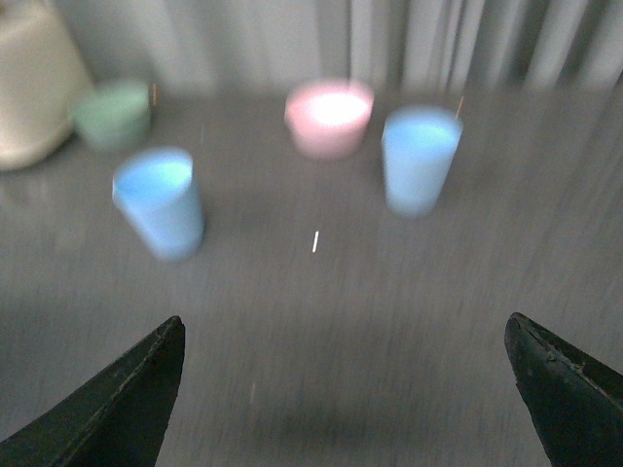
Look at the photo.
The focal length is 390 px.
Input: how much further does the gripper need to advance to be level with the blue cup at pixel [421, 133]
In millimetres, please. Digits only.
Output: 335
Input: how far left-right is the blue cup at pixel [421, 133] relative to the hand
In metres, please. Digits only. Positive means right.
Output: 0.106
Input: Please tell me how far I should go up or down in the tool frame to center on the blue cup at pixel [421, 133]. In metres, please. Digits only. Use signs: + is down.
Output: 0.040
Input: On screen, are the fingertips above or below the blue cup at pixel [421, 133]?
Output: below
